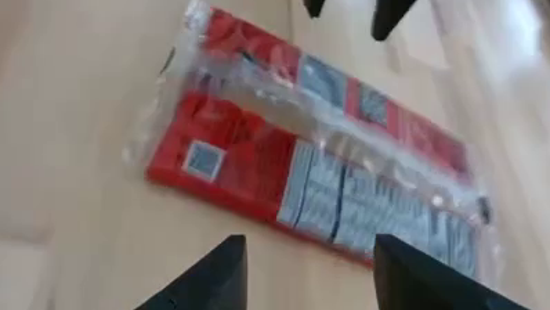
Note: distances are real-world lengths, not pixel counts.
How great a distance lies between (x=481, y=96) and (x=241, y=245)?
29.1cm

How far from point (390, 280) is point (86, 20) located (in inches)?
6.47

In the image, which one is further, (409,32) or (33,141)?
(409,32)

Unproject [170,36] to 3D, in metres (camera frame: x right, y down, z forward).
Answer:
(-0.048, -0.054, 0.210)

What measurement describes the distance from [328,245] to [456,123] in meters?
0.157

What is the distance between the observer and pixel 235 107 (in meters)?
0.189

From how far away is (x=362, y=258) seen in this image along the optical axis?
0.620ft

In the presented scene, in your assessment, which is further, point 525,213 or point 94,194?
point 525,213

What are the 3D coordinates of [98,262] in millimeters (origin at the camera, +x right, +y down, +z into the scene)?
(-55, 33, 137)

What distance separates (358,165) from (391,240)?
0.377 feet

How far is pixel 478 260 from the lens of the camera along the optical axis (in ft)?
0.740

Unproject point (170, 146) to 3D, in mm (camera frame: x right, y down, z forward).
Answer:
(-39, -3, 167)

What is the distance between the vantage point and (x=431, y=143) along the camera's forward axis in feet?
0.847

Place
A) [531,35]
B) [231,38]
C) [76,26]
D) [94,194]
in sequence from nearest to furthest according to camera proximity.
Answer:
[94,194] < [76,26] < [231,38] < [531,35]

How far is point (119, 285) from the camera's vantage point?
13.6 centimetres

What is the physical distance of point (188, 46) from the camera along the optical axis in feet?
0.670

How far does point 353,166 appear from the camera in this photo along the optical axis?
8.27 inches

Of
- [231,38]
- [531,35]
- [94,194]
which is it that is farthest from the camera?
[531,35]

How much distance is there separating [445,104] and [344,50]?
81 mm

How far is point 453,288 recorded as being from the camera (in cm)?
7.4

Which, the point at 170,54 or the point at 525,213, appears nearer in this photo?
the point at 170,54

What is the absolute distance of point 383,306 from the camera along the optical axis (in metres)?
0.097

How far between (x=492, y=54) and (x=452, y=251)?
238 millimetres
